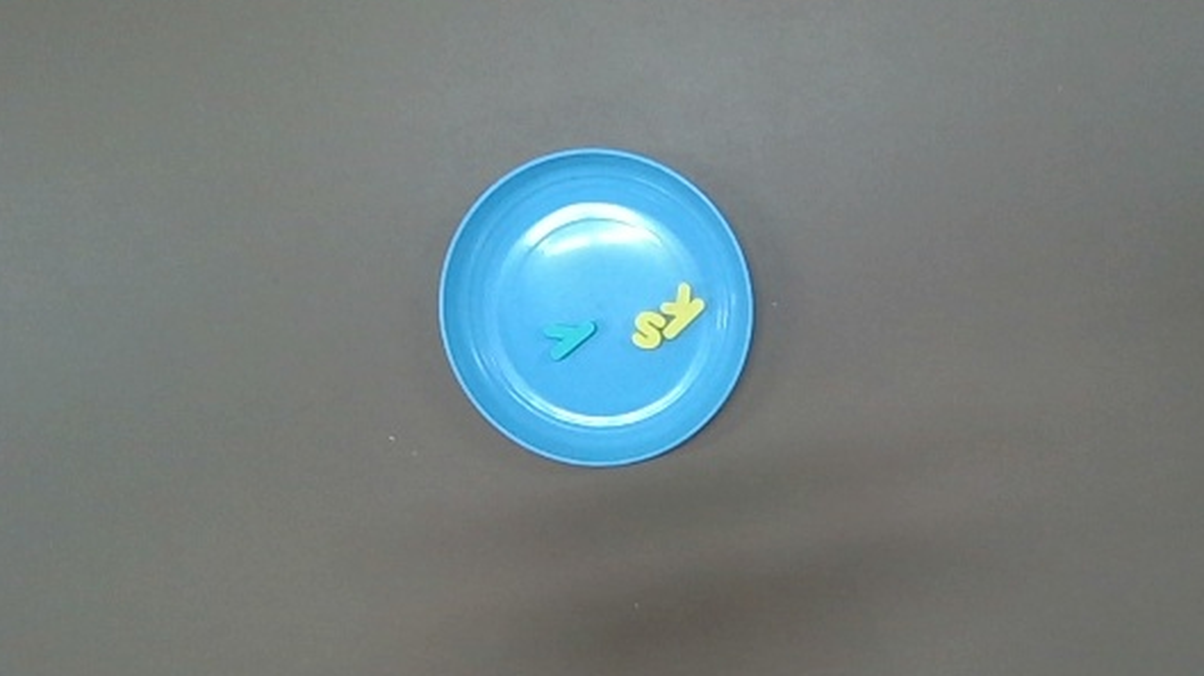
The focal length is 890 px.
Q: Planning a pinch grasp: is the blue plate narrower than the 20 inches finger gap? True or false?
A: True
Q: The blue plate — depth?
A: It's about 22.2 inches away.
